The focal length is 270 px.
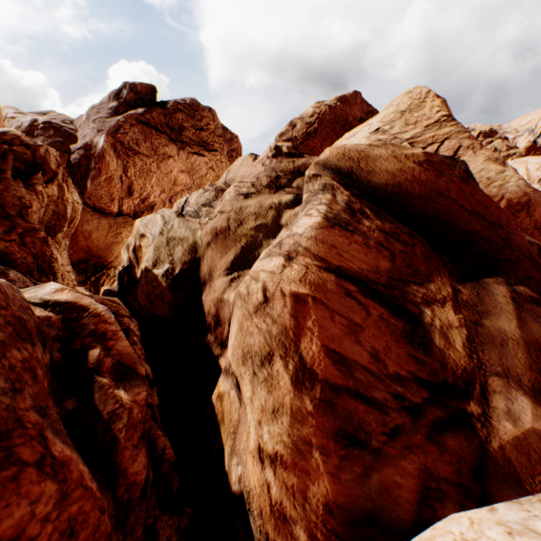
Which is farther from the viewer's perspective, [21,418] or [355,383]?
[355,383]

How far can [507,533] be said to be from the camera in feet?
8.21

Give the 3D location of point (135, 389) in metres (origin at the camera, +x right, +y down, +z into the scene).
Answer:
(-2.33, 2.05, 4.68)

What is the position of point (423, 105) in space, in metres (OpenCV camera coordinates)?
(20.08, -21.75, 35.59)

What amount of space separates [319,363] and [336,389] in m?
0.52

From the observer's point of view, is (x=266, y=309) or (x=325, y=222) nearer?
(x=266, y=309)

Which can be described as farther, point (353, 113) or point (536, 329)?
point (353, 113)

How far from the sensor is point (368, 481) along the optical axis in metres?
4.02

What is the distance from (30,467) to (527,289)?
897cm

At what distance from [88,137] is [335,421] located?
30586 mm

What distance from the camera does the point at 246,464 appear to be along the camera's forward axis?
4578 mm

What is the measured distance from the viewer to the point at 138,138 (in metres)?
25.7

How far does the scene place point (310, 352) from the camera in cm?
427

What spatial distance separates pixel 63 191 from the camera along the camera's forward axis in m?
10.2

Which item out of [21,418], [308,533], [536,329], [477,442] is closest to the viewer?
[21,418]

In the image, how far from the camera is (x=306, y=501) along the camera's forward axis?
12.5ft

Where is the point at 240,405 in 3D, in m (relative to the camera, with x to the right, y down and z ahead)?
(-0.63, 2.81, 5.64)

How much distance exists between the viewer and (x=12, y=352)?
2527 mm

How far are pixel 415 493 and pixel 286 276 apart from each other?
12.5ft

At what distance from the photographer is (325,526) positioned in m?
3.68

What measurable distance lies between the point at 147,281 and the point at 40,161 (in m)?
5.39

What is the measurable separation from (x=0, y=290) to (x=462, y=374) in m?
7.15

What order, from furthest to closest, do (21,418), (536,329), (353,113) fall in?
(353,113) > (536,329) > (21,418)
